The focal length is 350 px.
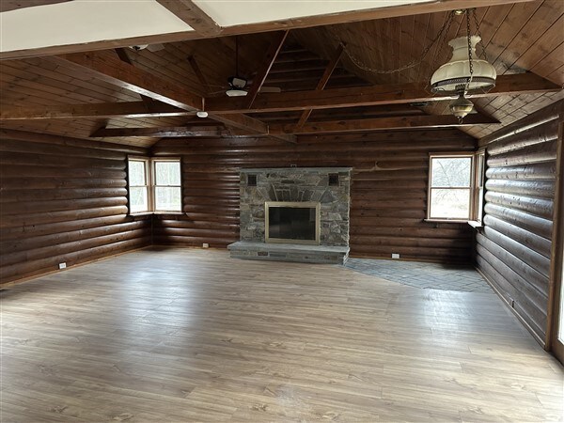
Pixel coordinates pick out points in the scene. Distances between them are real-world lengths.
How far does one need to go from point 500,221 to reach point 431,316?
2.01m

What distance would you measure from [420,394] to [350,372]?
2.00ft

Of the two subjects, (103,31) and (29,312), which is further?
(29,312)

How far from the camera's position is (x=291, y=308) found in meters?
4.83

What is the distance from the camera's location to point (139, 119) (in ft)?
24.5

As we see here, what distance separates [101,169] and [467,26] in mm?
7608

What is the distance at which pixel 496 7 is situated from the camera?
262 centimetres

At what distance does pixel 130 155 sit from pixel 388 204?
6.43 metres

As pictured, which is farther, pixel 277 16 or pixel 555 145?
pixel 555 145

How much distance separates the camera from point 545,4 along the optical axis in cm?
233

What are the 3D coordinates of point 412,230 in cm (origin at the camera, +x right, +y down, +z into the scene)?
(287, 43, 773)

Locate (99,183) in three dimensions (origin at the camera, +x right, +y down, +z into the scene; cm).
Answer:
(-411, -62, 789)

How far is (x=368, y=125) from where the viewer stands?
6.15 metres

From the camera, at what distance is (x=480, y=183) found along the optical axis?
264 inches

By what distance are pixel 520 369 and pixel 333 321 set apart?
1.94 metres

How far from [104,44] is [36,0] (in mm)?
547

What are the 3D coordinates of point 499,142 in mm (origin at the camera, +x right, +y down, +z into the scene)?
(3478, -1104, 5602)

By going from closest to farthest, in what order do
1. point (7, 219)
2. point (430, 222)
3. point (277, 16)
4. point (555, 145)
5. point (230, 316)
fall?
1. point (277, 16)
2. point (555, 145)
3. point (230, 316)
4. point (7, 219)
5. point (430, 222)

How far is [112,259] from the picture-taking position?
313 inches

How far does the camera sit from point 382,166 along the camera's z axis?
7828 mm

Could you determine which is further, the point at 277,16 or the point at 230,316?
the point at 230,316

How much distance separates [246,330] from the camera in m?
4.12

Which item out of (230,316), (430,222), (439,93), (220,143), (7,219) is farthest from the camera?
(220,143)
